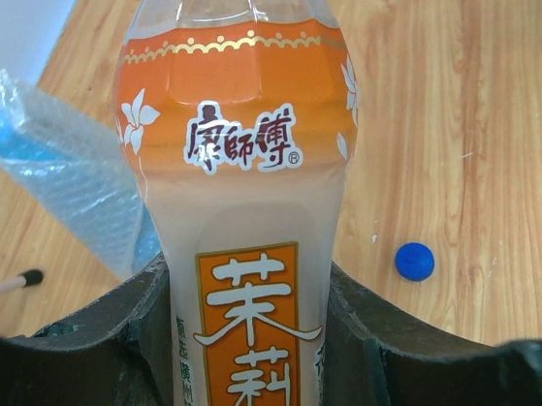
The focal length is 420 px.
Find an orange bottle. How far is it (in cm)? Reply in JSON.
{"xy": [238, 94], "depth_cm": 7.6}
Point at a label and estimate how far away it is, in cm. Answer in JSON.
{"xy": [249, 339], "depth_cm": 9.6}
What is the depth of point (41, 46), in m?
0.726
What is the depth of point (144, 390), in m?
0.076
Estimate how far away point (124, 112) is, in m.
0.085
